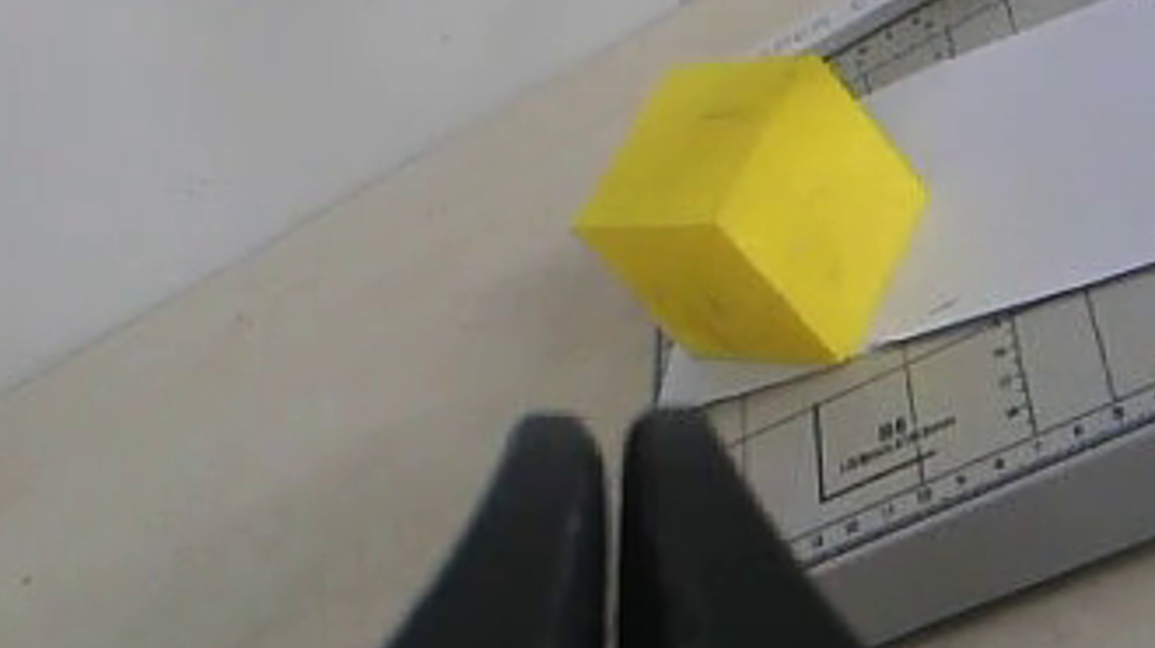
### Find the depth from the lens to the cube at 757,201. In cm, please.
Somewhere near 44.2 cm.

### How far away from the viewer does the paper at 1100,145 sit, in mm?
458 mm or so.

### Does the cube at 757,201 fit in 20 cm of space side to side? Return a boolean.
true

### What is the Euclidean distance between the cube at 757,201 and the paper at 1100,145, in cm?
I'd say 9.5 cm.

